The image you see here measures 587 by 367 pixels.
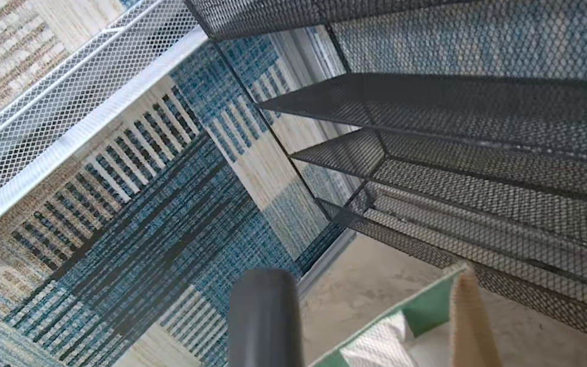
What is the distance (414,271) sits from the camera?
0.529 m

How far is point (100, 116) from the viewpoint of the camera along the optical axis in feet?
1.262

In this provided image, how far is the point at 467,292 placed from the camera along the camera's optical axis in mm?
212

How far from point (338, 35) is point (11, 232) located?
0.425 meters

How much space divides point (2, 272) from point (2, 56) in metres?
0.212

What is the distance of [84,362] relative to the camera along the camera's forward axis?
493mm

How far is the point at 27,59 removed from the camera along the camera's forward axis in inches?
16.33

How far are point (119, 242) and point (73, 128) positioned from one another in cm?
14.9

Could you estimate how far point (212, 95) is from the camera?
537 mm

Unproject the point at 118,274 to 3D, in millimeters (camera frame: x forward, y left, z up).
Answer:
(500, 226, -110)

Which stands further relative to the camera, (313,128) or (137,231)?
(313,128)

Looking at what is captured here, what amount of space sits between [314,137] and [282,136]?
0.185 feet

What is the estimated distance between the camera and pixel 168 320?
1.809 feet

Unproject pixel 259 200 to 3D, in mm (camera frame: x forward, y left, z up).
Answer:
(605, 52, -27)

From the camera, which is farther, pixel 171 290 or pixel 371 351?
pixel 171 290

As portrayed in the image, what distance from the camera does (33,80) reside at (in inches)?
16.54

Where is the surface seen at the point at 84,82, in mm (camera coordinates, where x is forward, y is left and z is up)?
(419, 214, 94)

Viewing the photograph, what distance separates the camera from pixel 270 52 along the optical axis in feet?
1.891

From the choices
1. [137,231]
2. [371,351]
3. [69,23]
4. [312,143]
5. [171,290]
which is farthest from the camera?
[312,143]

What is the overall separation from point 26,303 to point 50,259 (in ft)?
0.181

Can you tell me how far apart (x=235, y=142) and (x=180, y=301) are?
0.224 m

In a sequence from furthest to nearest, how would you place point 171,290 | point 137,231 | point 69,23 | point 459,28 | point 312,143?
point 312,143 → point 171,290 → point 137,231 → point 69,23 → point 459,28

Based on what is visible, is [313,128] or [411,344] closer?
[411,344]
